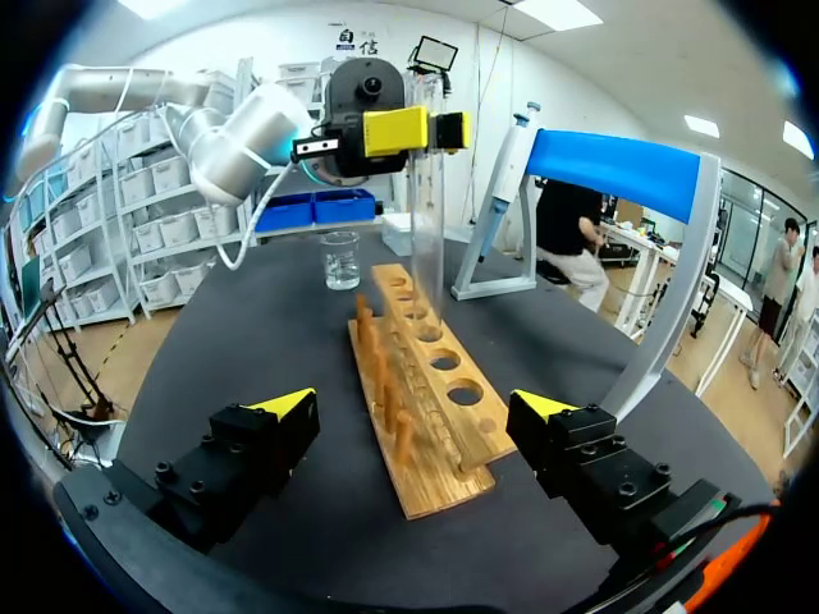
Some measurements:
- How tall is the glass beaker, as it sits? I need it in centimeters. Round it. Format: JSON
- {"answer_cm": 8}
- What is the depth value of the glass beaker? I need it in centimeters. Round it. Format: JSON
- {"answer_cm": 41}
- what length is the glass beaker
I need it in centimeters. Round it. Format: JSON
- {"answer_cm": 10}
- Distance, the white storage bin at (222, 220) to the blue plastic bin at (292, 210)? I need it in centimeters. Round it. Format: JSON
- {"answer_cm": 53}
